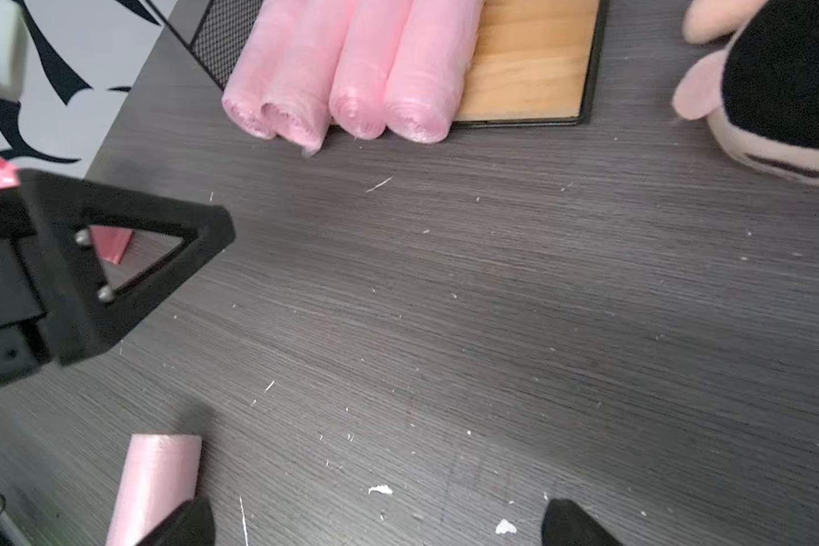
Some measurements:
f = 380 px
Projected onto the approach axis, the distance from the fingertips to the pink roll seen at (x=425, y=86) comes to 22 centimeters.
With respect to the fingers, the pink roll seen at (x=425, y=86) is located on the right.
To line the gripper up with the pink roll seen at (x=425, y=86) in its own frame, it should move 2 centimeters right and 9 centimeters up.
